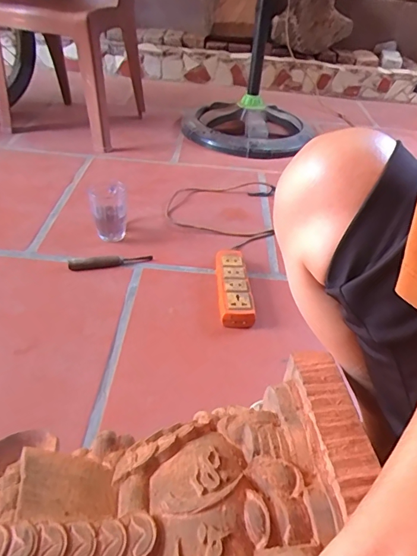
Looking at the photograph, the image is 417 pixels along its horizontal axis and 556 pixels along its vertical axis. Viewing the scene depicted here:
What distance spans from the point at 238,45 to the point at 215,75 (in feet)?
0.593

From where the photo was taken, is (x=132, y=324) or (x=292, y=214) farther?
(x=132, y=324)

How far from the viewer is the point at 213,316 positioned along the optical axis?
2.486 feet

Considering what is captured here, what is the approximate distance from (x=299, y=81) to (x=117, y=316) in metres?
1.645

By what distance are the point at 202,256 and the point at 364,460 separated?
0.623 meters

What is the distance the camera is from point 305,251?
33.7cm

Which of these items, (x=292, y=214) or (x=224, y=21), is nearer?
(x=292, y=214)

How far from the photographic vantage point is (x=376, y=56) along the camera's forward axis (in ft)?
6.611

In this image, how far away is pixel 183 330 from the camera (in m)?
0.729

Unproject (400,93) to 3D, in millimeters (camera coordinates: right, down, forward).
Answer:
(908, -871, 1972)

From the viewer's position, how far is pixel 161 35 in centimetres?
193.9

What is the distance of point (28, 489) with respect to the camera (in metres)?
0.321

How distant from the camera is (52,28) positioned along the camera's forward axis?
121.2 centimetres

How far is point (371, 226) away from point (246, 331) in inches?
18.23

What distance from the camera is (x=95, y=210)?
89.6cm

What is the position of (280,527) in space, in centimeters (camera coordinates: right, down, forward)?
(5.3, 18.4, 30.8)

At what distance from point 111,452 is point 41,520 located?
90 millimetres

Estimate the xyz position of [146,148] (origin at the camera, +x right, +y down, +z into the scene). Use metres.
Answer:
(-0.205, -0.428, 1.377)

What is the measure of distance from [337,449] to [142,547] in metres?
0.167

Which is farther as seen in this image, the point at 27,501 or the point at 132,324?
the point at 132,324

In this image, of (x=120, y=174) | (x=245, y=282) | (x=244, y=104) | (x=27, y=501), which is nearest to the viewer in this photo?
(x=27, y=501)

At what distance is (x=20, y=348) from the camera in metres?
0.666

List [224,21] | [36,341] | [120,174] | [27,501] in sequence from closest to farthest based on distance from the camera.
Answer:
[27,501], [36,341], [120,174], [224,21]
